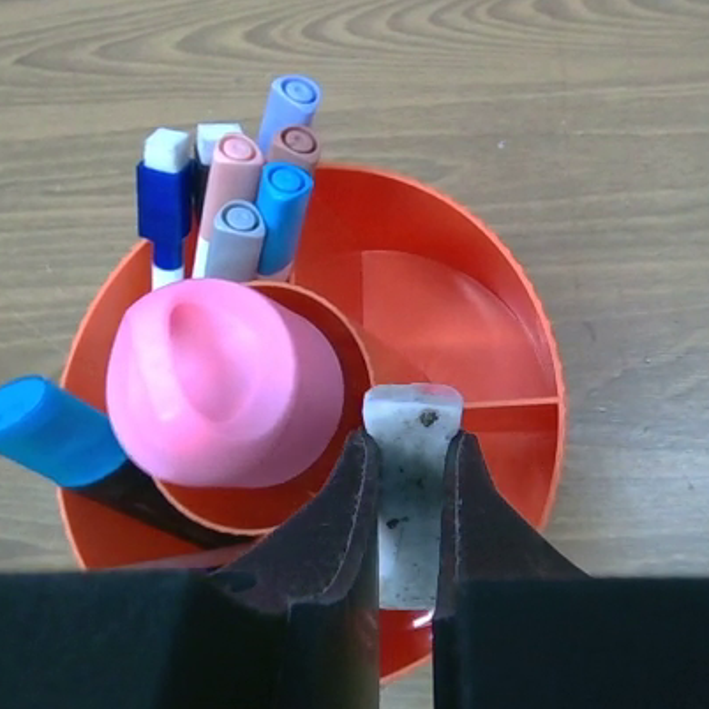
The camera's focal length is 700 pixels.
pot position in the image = 452,313
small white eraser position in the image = 411,418
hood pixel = Hood not found
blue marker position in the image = 46,432
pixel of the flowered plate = Can't see any flowered plate
